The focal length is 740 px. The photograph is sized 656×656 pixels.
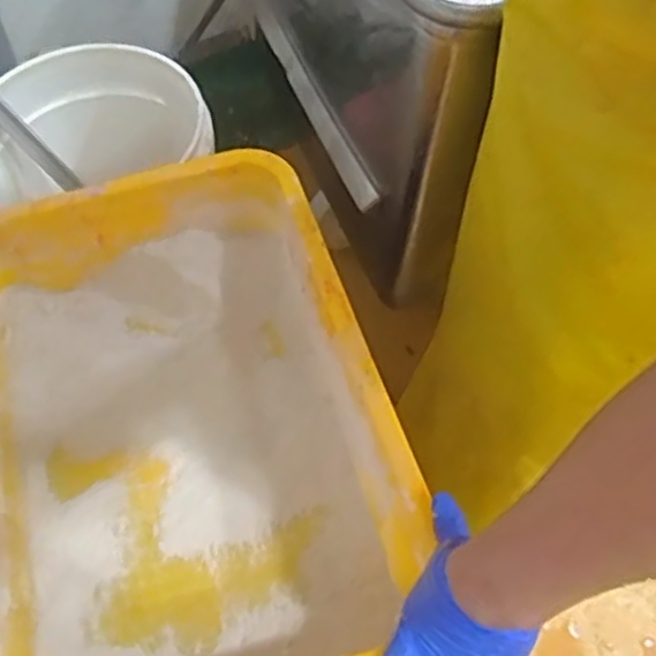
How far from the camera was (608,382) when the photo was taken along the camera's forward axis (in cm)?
62.4

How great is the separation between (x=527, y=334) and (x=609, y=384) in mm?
92

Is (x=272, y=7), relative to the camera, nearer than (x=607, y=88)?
No

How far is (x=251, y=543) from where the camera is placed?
2.344 ft

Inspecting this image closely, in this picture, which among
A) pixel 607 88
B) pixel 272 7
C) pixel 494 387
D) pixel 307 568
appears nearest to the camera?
pixel 607 88

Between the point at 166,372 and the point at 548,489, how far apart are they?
50.8 centimetres

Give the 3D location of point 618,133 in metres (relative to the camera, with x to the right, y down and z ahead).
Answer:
(0.197, -0.133, 0.545)

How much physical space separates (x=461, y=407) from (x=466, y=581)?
443mm

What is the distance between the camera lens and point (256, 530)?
2.368 feet

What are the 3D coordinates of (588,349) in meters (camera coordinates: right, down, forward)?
(0.209, 0.019, 0.635)

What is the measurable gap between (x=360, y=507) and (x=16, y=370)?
388mm

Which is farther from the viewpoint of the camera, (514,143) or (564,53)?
(514,143)

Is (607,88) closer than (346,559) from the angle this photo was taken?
Yes

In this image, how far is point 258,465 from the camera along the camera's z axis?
75.5 centimetres

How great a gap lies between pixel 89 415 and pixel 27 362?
0.290 feet

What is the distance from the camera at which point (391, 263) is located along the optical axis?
3.645ft

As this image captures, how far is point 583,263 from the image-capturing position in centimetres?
61.4

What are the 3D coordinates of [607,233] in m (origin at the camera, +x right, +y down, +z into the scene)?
(0.205, -0.069, 0.586)

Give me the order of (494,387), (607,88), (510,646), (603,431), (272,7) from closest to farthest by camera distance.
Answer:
(603,431), (510,646), (607,88), (494,387), (272,7)

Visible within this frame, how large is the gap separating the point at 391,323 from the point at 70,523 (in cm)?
72.8

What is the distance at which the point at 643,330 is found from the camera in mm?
582

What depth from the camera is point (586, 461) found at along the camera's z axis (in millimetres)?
361

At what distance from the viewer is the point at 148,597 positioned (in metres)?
0.68
